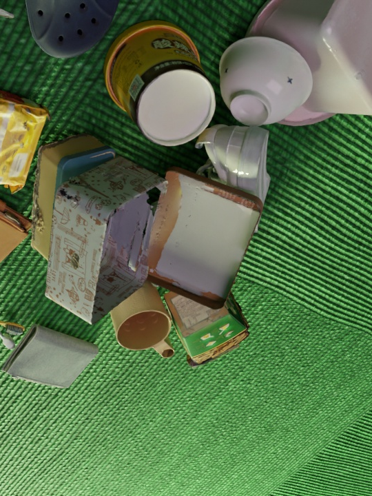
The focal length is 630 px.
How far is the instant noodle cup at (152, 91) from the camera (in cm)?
73.4
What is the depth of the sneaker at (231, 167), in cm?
84.9
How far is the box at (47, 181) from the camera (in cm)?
81.6
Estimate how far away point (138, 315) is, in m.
0.933
